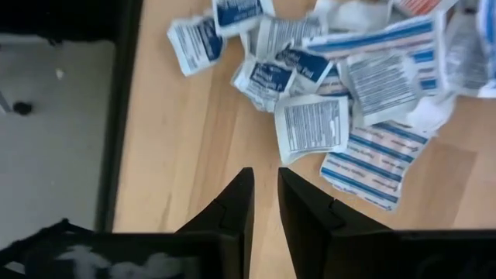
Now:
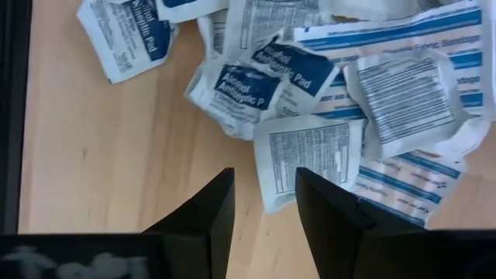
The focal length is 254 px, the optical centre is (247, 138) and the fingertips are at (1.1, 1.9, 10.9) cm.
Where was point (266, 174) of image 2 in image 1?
[283, 136]
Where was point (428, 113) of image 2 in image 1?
[396, 93]
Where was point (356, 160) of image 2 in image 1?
[345, 127]
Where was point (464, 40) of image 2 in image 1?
[422, 42]
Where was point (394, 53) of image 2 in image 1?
[373, 53]
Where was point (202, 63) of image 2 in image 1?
[242, 62]
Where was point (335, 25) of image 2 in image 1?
[332, 35]
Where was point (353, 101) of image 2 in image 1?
[344, 86]
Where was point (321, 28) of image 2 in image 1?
[321, 37]
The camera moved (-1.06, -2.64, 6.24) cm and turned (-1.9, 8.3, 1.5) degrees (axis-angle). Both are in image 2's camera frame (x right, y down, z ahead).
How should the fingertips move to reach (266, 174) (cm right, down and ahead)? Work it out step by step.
Same point in image 1: (283, 136)
Lens distortion: small
Corrected for the turn = (283, 136) rotated by (1.9, -8.3, -1.5) degrees = (246, 127)
Shift in y = 127 - 174 = -47 px
Pixels from centre = 127 - 138 = -11 px
Depth = (focal length * move down - pixels from centre * move ahead) / shift = (254 * (-2.64) - (-11) * 6.24) / (-47) = (-670.56 - (-68.64)) / (-47) = -601.92 / (-47) = 12.8 cm
Right of the camera = (x - centre x) * depth / focal length = (266 - 247) * 12.8 / 254 = 1.0 cm
Down from the camera = (y - centre y) * depth / focal length = (174 - 138) * 12.8 / 254 = 1.8 cm
From the fingertips = (right, down, depth) - fingertips = (1.0, 1.8, 12.8) - (1.1, 1.9, 10.9) = (-0.1, -0.1, 1.9) cm
Would the fingertips close on that exact spot? no
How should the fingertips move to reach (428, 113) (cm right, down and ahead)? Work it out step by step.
Same point in image 1: (396, 93)
Lens distortion: small
Corrected for the turn = (396, 93) rotated by (1.9, -8.3, -1.5) degrees = (350, 84)
Shift in x = 350 - 428 = -78 px
Pixels from centre = 350 - 247 = 103 px
Depth = (focal length * move right - pixels from centre * move ahead) / shift = (254 * (-1.06) - 103 * 6.24) / (-78) = (-269.24 - 642.72) / (-78) = -911.96 / (-78) = 11.7 cm
Right of the camera ≈ 8.5 cm
Down from the camera ≈ -1.2 cm
From the fingertips = (right, down, depth) - fingertips = (8.5, -1.2, 11.7) - (1.1, 1.9, 10.9) = (7.4, -3.1, 0.8) cm
Would the fingertips close on that exact spot? no
